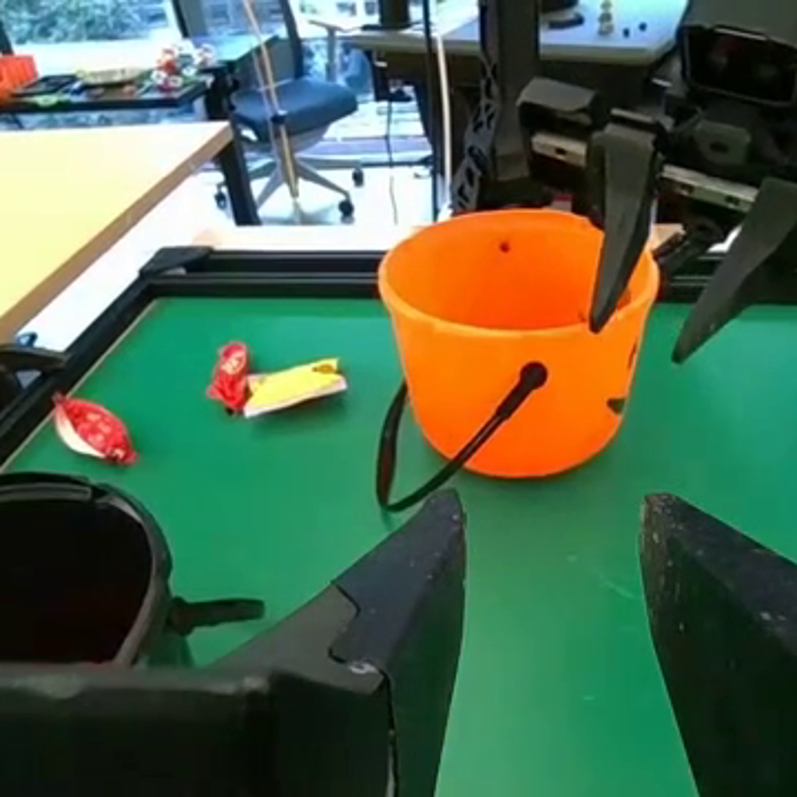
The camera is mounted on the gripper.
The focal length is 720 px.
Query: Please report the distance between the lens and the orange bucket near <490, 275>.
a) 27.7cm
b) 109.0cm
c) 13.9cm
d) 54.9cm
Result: d
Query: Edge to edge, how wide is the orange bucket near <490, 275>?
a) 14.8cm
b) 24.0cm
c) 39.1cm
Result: a
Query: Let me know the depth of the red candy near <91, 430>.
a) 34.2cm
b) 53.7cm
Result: b
